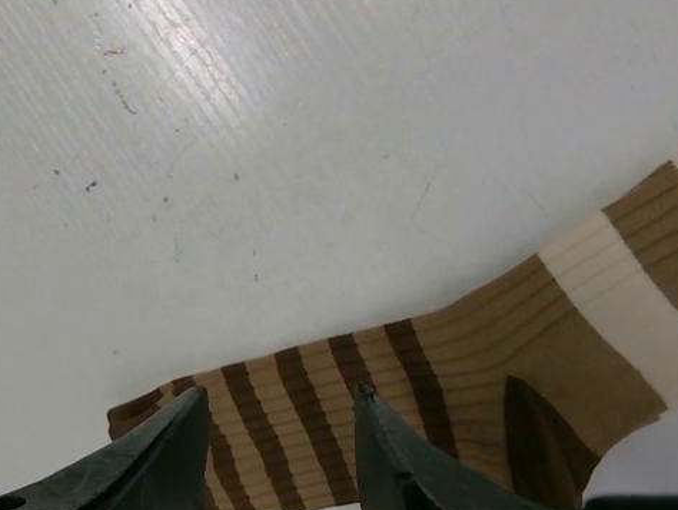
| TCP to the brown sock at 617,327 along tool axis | 4.3 cm |
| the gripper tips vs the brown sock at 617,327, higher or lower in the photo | lower |
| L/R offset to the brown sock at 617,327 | right by 11.4 cm |
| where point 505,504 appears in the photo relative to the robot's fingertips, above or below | below |
